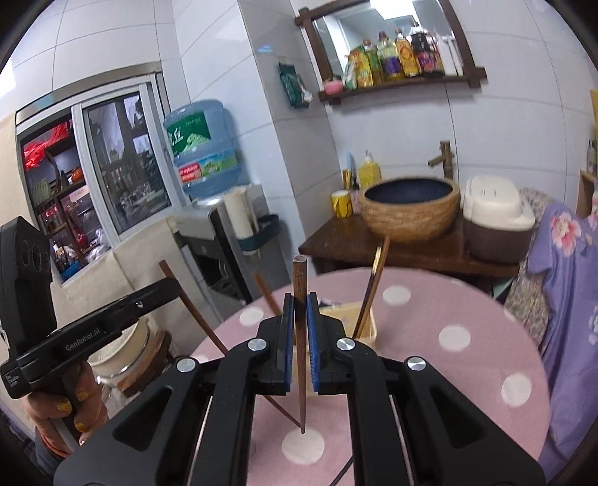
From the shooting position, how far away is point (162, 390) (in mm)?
51

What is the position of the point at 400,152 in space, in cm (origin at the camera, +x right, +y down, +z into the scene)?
(44.9, -39.7, 90.3)

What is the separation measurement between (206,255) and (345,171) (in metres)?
0.741

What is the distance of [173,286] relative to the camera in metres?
0.158

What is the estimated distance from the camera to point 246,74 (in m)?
0.683

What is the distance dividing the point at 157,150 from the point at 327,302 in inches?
38.70

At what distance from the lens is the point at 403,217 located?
24.27 inches

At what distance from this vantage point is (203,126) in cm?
70.8

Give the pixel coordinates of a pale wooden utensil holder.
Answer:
[347,316]

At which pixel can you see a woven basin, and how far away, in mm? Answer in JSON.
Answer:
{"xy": [411, 209], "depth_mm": 596}

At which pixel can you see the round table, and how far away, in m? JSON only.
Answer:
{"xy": [467, 318], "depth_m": 0.371}

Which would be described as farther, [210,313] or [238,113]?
[210,313]

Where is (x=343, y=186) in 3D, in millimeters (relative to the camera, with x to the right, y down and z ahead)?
(224, -281, 1132)

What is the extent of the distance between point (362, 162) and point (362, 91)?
0.356m

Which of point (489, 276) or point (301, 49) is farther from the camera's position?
point (301, 49)

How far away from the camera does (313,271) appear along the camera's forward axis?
101.2cm

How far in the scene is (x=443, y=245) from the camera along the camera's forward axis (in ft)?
2.039

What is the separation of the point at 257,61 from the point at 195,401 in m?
0.923

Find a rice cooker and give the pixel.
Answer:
(497, 221)

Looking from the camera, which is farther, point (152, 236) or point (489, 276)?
point (152, 236)

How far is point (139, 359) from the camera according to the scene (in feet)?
1.585
